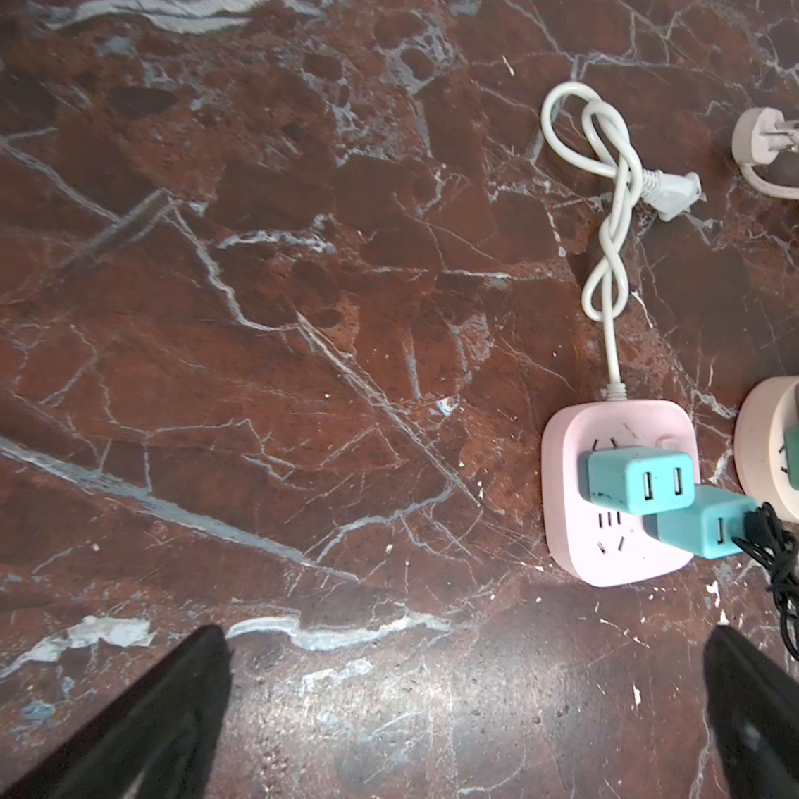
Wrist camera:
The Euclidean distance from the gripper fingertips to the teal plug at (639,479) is 15.5 centimetres.
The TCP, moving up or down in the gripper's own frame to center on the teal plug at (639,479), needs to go 5.1 centimetres down.
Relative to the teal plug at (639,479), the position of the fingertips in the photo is lower.
